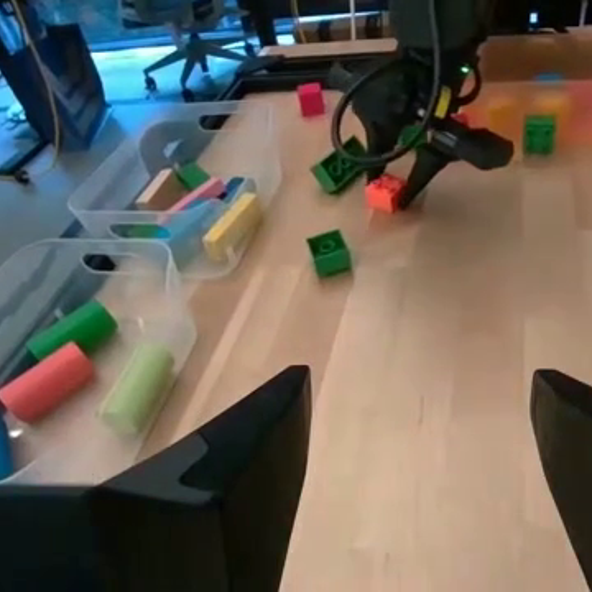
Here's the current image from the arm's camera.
Would sliding the yellow block @ (x=235, y=224) leftward in the image start closing the horizontal gap to the green block @ (x=331, y=255)?
Answer: no
If the green block @ (x=331, y=255) and the yellow block @ (x=235, y=224) are sorted by x with reverse=True, which ends up last, the green block @ (x=331, y=255) or the yellow block @ (x=235, y=224)?
Answer: the yellow block
